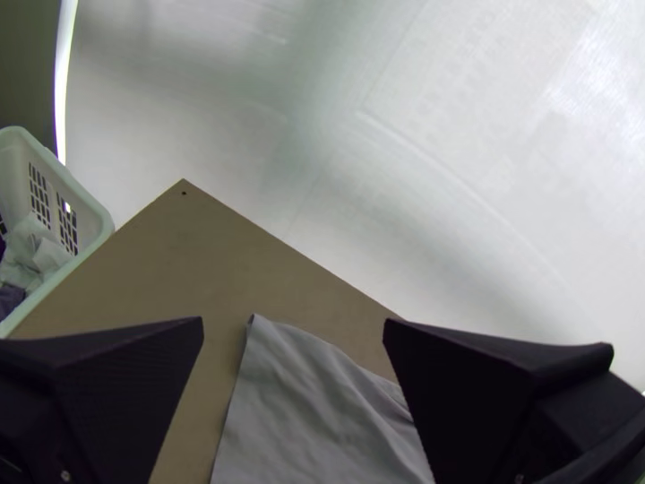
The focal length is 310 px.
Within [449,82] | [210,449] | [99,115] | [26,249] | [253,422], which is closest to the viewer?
[210,449]

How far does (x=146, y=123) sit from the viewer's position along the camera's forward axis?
449 mm

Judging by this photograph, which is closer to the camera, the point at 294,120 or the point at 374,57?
the point at 374,57

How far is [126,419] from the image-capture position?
53 millimetres

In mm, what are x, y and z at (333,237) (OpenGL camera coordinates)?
(18, 6, -491)

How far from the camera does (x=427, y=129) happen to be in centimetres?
35.0

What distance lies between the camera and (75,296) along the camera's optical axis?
0.260 metres

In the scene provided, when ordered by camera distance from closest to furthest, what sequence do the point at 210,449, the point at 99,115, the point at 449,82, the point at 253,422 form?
1. the point at 210,449
2. the point at 253,422
3. the point at 449,82
4. the point at 99,115

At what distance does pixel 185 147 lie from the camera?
0.461 m

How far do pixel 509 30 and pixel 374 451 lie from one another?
518 millimetres

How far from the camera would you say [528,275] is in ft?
1.382

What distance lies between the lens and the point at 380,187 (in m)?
0.418

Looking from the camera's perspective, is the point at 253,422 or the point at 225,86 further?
the point at 225,86

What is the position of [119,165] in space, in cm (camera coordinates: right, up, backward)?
(-41.6, 16.3, -52.7)

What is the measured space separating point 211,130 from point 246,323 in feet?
0.954

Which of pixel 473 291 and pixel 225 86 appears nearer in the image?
pixel 225 86

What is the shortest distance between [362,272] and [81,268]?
41.9 cm

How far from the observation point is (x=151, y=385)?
2.59 inches

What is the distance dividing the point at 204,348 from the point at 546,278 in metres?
0.518

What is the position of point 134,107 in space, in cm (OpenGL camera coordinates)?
(-32.3, 24.2, -43.2)

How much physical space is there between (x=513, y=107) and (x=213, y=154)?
1.432 ft

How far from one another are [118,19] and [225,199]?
1.270 feet

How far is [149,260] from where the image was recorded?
337 mm
